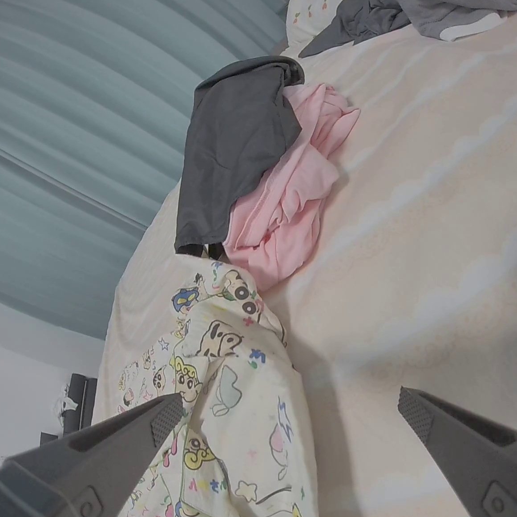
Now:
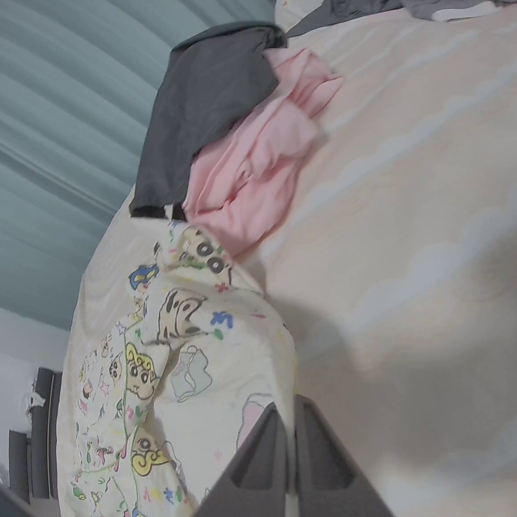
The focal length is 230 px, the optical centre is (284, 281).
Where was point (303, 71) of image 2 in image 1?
[321, 109]
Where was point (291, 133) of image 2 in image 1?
[315, 180]
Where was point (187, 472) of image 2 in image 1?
[228, 468]
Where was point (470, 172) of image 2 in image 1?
[471, 221]
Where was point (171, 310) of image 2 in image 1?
[214, 338]
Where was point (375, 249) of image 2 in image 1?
[388, 291]
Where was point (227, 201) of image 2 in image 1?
[262, 241]
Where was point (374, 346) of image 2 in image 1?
[386, 371]
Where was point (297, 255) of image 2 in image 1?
[325, 292]
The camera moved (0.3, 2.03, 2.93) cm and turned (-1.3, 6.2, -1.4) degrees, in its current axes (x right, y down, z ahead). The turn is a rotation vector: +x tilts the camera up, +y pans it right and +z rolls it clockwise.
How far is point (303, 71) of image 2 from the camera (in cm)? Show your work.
In image 1: (321, 109)
Lens distortion: too large to triangulate
Depth ≈ 18.0 cm
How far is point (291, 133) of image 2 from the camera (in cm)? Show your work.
In image 1: (315, 180)
Lens distortion: too large to triangulate
Depth ≈ 15.0 cm
